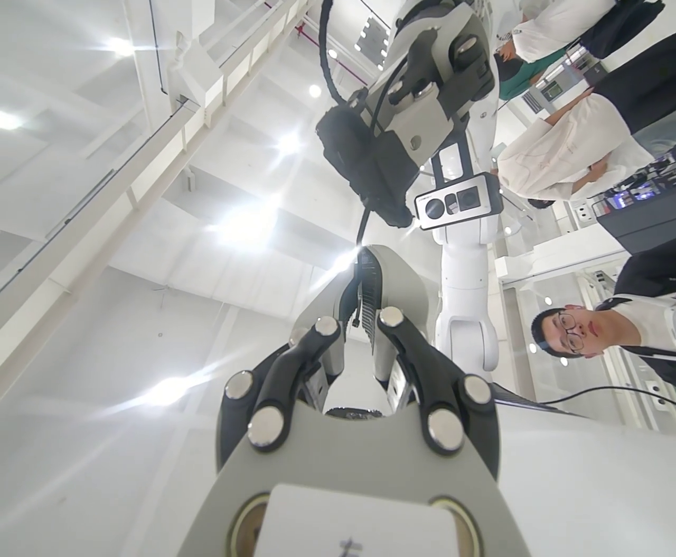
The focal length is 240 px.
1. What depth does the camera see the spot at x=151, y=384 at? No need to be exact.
around 3.6 m
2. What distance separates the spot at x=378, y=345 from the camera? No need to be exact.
around 0.1 m
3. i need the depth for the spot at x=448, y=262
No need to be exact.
around 0.5 m
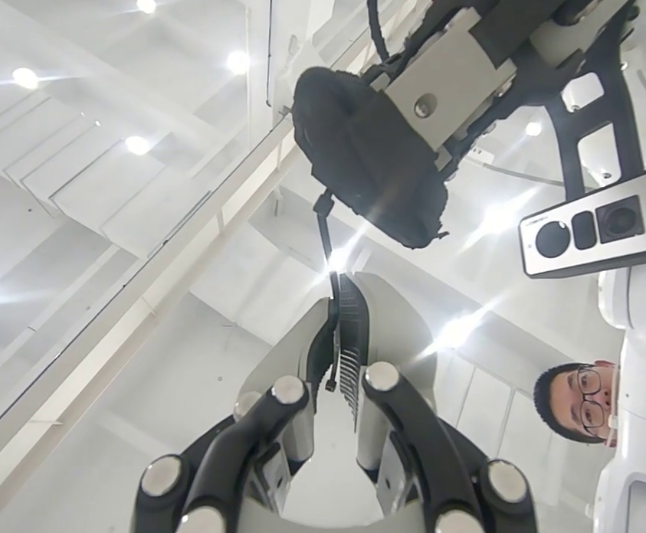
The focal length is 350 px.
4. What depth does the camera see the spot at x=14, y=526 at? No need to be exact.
around 3.5 m
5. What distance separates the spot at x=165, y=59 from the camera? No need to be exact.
around 4.9 m
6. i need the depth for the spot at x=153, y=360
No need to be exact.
around 4.5 m
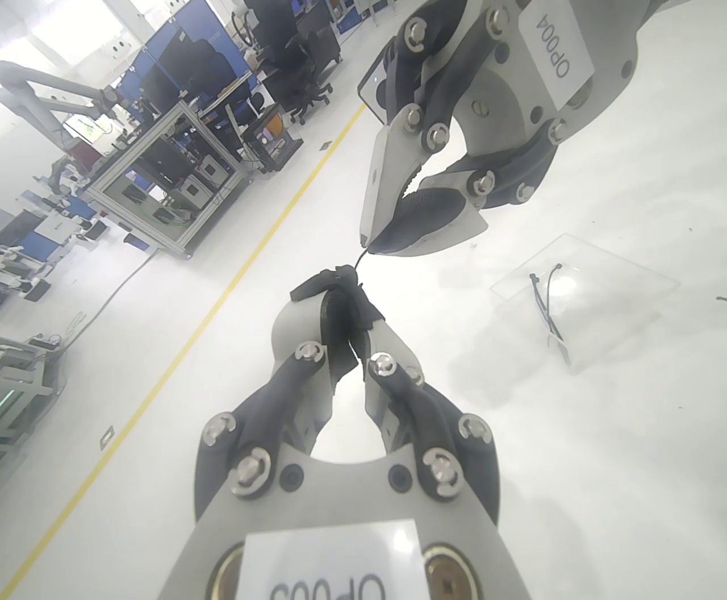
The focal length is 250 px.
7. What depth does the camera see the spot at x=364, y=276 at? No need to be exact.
around 0.4 m
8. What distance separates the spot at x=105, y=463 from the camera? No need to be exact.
around 1.7 m
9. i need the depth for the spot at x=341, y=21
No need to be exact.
around 4.0 m
